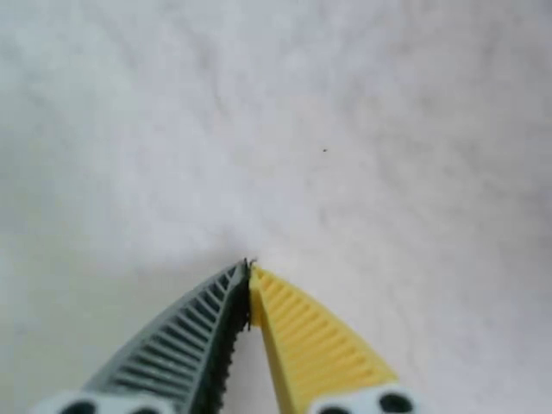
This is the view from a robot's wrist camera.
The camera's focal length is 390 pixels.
Can you tell how far the plain white table at (362,121) is from the camera? ~133 millimetres
Looking at this photo, what's the depth of point (59,362)? ~135 millimetres
Estimate the distance between the camera and point (87,268). ~137 millimetres
